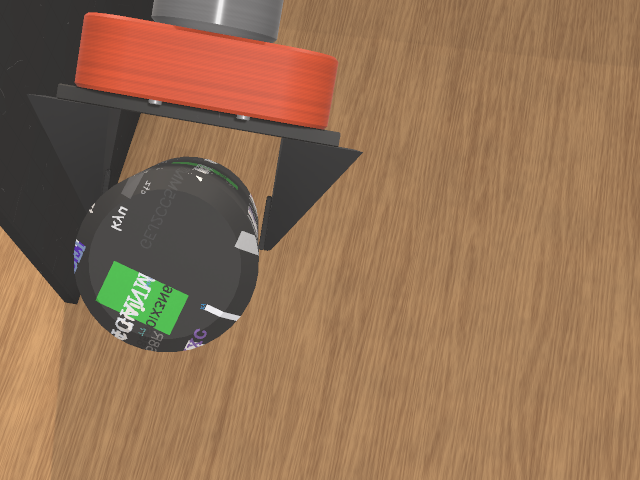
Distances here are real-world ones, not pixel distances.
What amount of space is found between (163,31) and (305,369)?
1084mm

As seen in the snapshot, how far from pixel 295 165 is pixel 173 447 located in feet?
3.510

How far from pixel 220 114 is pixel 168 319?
0.096m

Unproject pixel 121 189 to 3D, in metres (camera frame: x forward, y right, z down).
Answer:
(0.338, -0.067, -0.017)

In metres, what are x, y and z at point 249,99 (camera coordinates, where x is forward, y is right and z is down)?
(0.382, -0.027, -0.053)

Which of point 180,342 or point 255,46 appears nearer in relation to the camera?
point 180,342

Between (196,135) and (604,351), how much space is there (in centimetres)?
71.1

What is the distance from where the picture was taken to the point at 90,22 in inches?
15.04

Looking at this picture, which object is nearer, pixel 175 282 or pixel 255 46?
pixel 175 282

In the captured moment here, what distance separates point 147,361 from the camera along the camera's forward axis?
57.36 inches

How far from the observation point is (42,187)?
1.340m

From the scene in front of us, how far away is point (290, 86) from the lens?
1.255 ft

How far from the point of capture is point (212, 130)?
5.319 feet

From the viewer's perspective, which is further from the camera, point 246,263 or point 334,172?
point 334,172

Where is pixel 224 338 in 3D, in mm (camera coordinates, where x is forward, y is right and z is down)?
(1461, -138, 143)

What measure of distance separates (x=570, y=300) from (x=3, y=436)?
2.716ft

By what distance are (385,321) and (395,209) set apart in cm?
18.2

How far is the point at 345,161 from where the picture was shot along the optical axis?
0.393 metres

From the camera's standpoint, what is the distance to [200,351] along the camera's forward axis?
1.456 m

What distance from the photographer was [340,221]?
152.6 cm

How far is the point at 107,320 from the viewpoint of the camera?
342 millimetres
